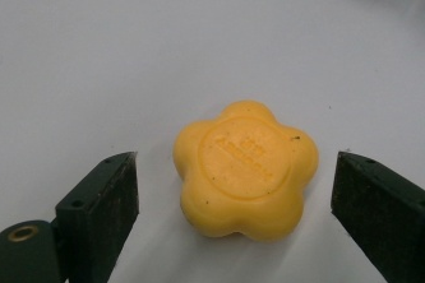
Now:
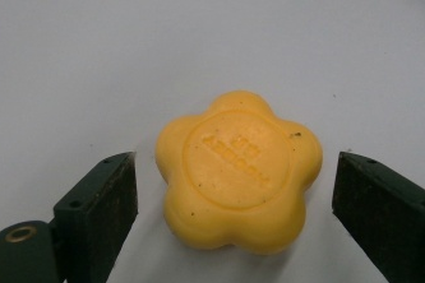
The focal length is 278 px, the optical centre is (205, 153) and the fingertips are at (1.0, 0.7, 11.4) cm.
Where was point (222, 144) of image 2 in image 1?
[232, 145]
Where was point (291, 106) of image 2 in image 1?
[292, 115]
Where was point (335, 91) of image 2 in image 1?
[331, 103]
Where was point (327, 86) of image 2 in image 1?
[324, 98]
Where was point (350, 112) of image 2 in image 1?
[344, 121]
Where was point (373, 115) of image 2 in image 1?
[365, 124]
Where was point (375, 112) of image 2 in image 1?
[368, 122]
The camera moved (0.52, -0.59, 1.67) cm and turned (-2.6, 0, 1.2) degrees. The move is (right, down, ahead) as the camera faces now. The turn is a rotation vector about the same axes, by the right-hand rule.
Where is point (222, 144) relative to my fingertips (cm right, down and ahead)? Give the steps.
In image 1: (232, 145)
Lens distortion: small
With the camera's turn undone = (232, 145) rotated by (2.6, 0, -1.2) degrees = (232, 132)
Disparity in y = 132 − 144 = -12 px
Pixels from centre = 132 − 153 = -21 px
Depth = (focal length × move down − pixels from centre × move ahead) / disparity = (278 × (-0.59) − (-21) × 1.67) / (-12) = (-164.02 − (-35.07)) / (-12) = -128.95 / (-12) = 10.7 cm
Right of the camera = (x − centre x) × depth / focal length = (222 − 205) × 10.7 / 278 = 0.7 cm
Down from the camera = (y − centre y) × depth / focal length = (144 − 153) × 10.7 / 278 = -0.3 cm
From the fingertips = (right, down, depth) − fingertips = (0.7, -0.3, 10.7) − (1.0, 0.7, 11.4) = (-0.3, -1.0, -0.7) cm
Would the fingertips close on that exact spot? maybe
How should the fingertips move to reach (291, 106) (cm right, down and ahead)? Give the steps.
In image 1: (292, 115)
Lens distortion: small
With the camera's turn undone = (292, 115) rotated by (2.6, 0, -1.2) degrees = (292, 100)
Disparity in y = 100 − 106 = -6 px, too small to triangulate
Depth ≈ 14.6 cm
Right of the camera = (x − centre x) × depth / focal length = (291 − 205) × 14.6 / 278 = 4.5 cm
Down from the camera = (y − centre y) × depth / focal length = (106 − 153) × 14.6 / 278 = -2.5 cm
From the fingertips = (right, down, depth) − fingertips = (4.5, -2.5, 14.6) − (1.0, 0.7, 11.4) = (3.5, -3.2, 3.2) cm
Would the fingertips close on that exact spot? no
